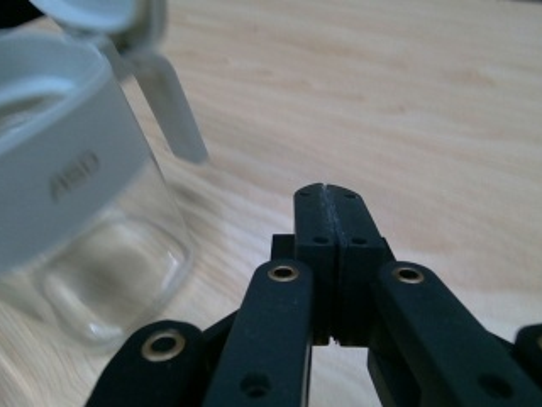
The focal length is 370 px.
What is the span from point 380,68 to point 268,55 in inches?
3.99

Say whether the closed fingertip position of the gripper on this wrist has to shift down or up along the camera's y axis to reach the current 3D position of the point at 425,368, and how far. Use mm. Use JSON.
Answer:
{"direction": "down", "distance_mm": 20}

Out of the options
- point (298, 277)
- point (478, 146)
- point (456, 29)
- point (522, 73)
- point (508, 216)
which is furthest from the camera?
point (456, 29)

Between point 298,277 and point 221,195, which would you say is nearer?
point 298,277

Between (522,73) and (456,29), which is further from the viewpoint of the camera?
(456,29)

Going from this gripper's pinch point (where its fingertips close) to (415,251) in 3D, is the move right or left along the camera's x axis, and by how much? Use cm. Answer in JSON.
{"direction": "right", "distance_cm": 5.6}

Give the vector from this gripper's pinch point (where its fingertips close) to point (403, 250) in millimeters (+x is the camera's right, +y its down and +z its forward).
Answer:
(51, 19, 67)

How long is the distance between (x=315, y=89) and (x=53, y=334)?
0.230m

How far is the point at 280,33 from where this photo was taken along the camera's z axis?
0.358 meters

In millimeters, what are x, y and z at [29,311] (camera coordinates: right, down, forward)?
(-116, 52, 180)

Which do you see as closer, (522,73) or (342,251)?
(342,251)

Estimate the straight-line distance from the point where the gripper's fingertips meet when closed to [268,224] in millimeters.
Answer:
90

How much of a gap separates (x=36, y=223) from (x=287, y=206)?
0.411ft

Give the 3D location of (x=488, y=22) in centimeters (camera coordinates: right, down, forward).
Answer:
(20.2, -16.7, 32.5)

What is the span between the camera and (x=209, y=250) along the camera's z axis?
192 millimetres

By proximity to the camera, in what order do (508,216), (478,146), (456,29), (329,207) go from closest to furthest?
1. (329,207)
2. (508,216)
3. (478,146)
4. (456,29)

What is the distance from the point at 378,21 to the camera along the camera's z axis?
1.155ft

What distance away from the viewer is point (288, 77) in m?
0.300

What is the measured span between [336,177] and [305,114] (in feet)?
0.223

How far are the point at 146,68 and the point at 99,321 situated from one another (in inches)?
4.54

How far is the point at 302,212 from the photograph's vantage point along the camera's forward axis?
9.4 cm

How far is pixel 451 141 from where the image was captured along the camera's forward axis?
22.4cm

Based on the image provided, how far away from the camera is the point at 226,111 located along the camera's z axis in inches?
10.90

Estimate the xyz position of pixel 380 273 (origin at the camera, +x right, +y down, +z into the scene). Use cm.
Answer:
(2.2, 1.4, 7.1)

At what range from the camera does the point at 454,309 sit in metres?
0.059

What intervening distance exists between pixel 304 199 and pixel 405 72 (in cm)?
23.1

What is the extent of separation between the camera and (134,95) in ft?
1.000
